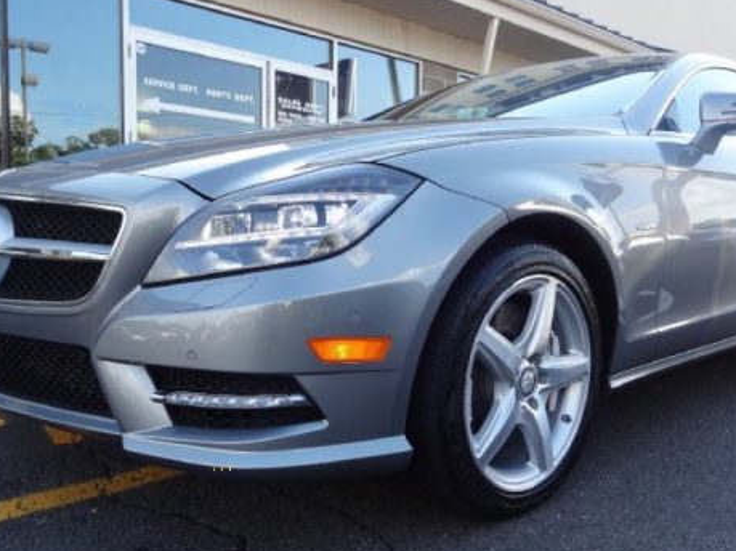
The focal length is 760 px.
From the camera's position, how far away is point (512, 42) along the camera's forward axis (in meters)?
10.1

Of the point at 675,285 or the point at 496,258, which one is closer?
the point at 496,258

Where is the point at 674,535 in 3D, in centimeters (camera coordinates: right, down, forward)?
(84, 71, 202)

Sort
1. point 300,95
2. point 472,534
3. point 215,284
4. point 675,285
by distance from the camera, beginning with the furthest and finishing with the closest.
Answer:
point 300,95 → point 675,285 → point 472,534 → point 215,284

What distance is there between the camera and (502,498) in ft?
6.62

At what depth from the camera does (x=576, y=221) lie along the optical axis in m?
2.19

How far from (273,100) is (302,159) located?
643 centimetres

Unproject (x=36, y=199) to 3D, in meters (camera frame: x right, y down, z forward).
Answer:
(-0.86, -0.20, 2.03)

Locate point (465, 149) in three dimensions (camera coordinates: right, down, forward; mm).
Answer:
(265, -340, 2050)

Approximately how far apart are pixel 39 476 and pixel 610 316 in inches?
73.3

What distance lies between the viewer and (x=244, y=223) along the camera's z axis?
1758 millimetres

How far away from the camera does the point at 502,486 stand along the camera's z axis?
202 cm

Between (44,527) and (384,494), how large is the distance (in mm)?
928

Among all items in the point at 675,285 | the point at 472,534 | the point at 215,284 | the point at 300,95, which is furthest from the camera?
the point at 300,95

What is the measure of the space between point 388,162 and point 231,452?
0.79m

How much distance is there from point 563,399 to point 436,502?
54 centimetres

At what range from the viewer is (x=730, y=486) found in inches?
93.2

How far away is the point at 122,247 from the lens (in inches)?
70.1

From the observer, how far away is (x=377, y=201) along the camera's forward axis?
5.91ft

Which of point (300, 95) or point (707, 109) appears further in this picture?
point (300, 95)

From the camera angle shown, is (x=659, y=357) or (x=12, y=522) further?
(x=659, y=357)

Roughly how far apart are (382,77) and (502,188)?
760 cm

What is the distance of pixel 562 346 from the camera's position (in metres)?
2.27
